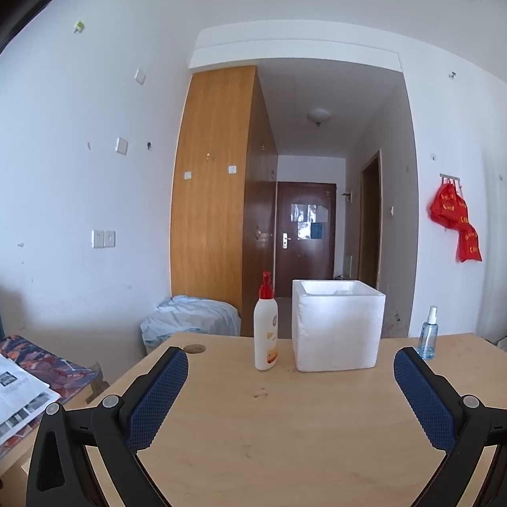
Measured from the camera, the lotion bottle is 0.46 m away.
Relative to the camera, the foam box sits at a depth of 0.45 m.
